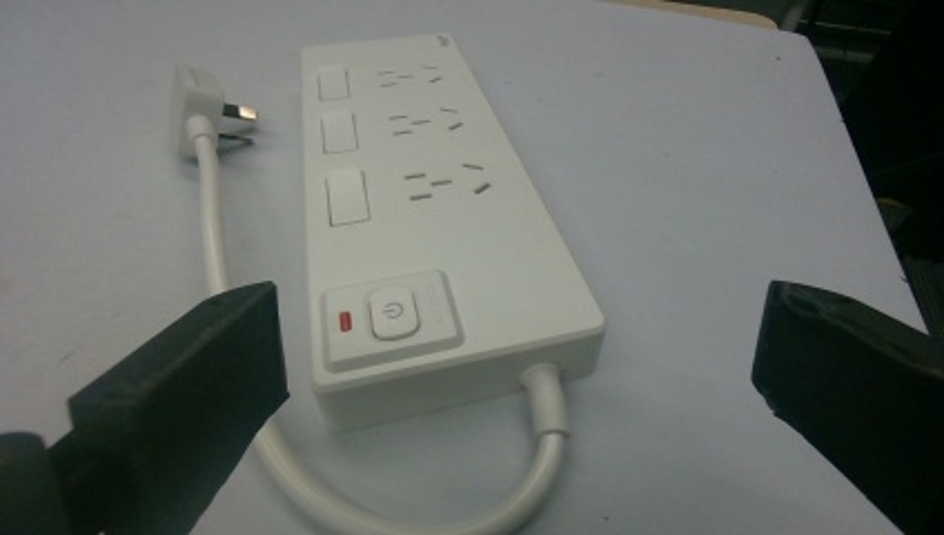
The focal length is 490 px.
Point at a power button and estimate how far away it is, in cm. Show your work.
Pixel: (395, 317)
Edges: (370, 317), (416, 308)
Span in the image = √((416 - 370)² + (317 - 308)²) = 47 px
Physical span ≈ 1.3 cm
Depth = focal length × physical span / span in the image = 490 × 1.3 / 47 = 13.6 cm
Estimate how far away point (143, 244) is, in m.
0.196
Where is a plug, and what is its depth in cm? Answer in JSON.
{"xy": [199, 101], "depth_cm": 21.3}
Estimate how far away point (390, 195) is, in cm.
18.0
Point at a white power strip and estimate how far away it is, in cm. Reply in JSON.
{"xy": [453, 302], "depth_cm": 14.6}
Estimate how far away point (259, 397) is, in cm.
8.1
